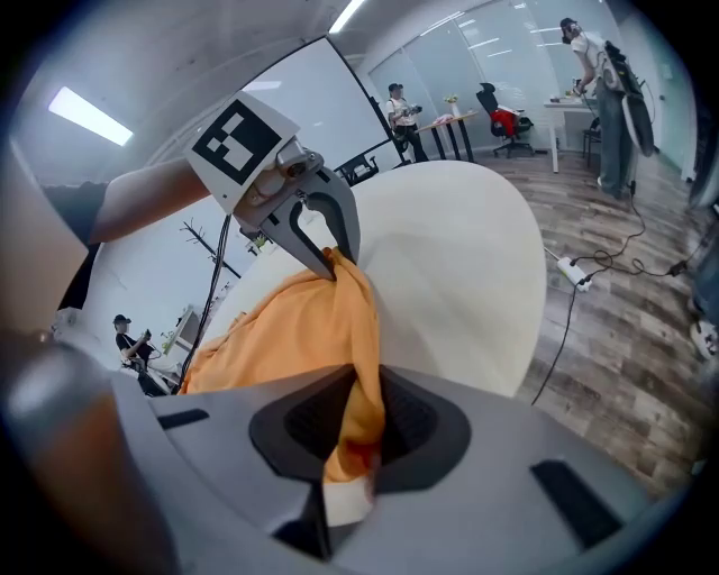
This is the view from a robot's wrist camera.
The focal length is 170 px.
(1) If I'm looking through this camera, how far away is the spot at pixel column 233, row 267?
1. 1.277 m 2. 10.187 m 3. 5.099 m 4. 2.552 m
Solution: 4. 2.552 m
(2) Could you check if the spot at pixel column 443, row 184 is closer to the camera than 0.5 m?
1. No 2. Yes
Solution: 2. Yes
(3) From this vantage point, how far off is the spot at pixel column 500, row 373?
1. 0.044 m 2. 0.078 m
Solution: 2. 0.078 m
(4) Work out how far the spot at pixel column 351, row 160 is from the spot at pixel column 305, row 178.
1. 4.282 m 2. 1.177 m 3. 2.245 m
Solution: 2. 1.177 m
